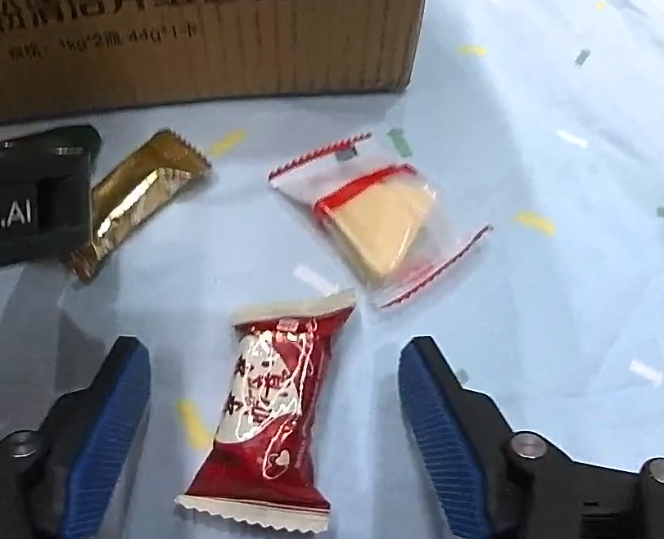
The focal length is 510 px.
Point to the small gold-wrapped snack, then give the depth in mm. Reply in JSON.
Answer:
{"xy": [145, 194], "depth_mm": 151}

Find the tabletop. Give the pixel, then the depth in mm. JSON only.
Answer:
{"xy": [634, 154], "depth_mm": 179}

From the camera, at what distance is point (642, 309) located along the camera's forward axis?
146 millimetres

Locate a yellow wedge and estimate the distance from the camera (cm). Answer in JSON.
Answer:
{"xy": [377, 218], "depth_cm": 14.9}

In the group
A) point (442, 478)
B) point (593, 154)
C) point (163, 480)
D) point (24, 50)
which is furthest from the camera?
point (593, 154)

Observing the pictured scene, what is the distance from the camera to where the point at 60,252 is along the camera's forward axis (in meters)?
0.086

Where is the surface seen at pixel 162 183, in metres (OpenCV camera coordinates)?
(-0.054, -0.027, 0.153)

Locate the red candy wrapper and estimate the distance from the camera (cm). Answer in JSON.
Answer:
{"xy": [275, 406], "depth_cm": 11.3}

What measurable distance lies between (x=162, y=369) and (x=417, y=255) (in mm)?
80

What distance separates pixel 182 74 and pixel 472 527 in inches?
6.50

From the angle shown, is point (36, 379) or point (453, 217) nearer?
point (36, 379)

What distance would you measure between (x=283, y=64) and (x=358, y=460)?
0.132 m

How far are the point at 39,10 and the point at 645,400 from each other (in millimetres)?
231

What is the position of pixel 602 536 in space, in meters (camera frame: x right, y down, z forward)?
(0.048, 0.048, 0.071)

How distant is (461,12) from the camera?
221mm

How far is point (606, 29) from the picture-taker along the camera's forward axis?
0.225 m

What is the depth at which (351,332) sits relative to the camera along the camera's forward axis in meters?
0.141

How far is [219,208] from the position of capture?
15.9cm

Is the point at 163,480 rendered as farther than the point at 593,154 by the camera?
No

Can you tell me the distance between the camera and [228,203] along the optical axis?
160 millimetres

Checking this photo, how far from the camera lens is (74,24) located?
0.452ft
